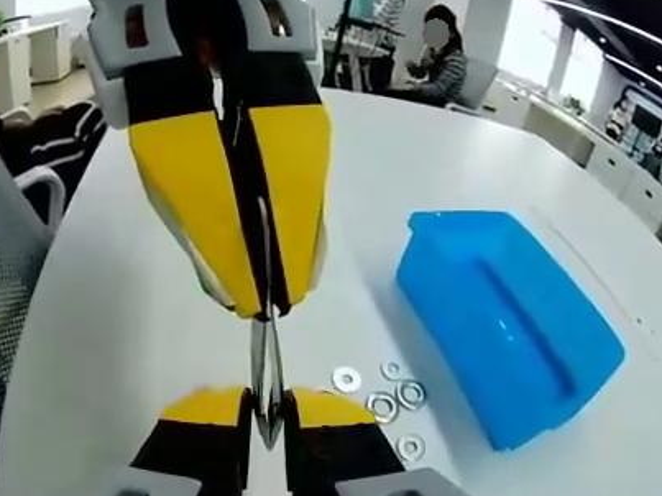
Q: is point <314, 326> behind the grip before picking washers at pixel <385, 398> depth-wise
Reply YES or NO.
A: YES
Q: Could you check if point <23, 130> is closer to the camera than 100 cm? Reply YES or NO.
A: YES
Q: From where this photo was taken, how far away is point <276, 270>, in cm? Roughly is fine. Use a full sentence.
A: In this image, the depth of point <276, 270> is roughly 7 cm.
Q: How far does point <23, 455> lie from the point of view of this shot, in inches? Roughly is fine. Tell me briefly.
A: The distance from the camera to point <23, 455> is 4 in.
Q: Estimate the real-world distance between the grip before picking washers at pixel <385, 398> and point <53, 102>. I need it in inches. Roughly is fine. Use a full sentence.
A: The distance separating the grip before picking washers at pixel <385, 398> and point <53, 102> is roughly 136 in.
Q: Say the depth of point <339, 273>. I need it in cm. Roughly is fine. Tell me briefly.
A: The camera sees point <339, 273> at a depth of 25 cm.
